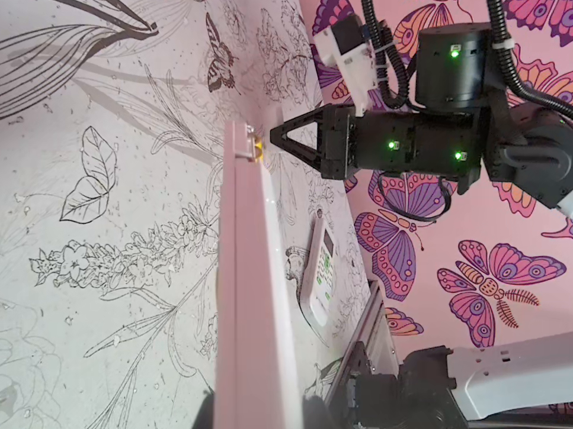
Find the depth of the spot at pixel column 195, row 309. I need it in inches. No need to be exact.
13 inches
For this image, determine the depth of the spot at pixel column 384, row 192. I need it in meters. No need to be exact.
0.82 meters
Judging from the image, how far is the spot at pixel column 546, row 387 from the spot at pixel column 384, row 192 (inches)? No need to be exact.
17 inches
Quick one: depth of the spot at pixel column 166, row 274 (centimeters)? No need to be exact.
30 centimeters
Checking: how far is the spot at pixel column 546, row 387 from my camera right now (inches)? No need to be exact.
18 inches
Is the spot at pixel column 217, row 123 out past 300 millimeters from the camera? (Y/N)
Y
